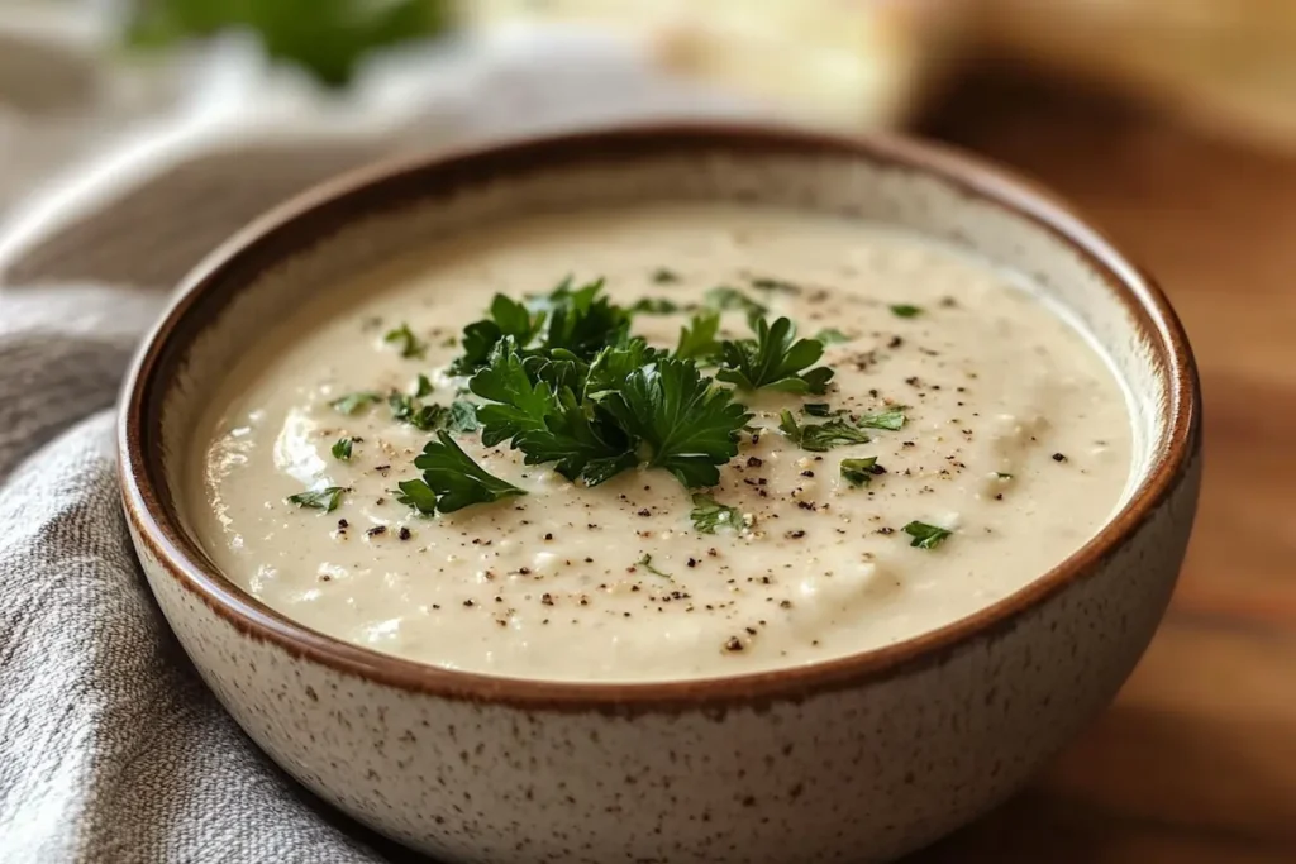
| depth at the chopped parsley near 451,480 | 0.331 meters. |
| the chopped parsley near 451,480 length estimate | 0.017 meters. |
